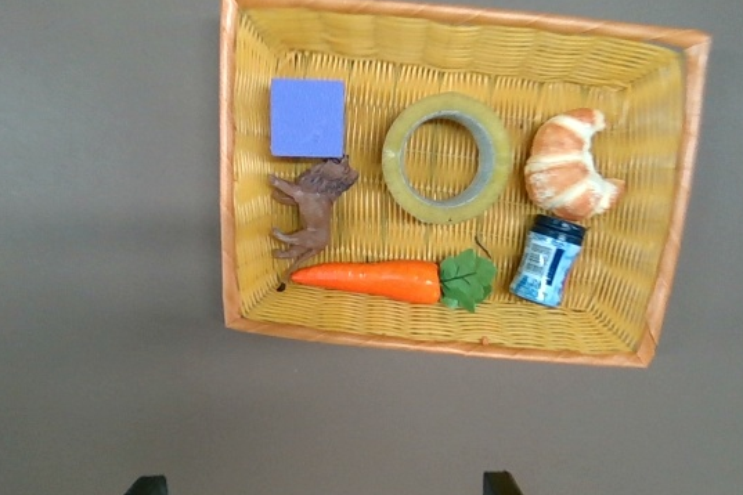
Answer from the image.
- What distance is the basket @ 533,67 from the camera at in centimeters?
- 46.7 cm
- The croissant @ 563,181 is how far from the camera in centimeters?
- 46.4 cm
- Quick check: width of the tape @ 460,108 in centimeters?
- 10.8 cm
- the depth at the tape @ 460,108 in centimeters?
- 44.9 cm
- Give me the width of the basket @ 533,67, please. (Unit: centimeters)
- 39.1 cm
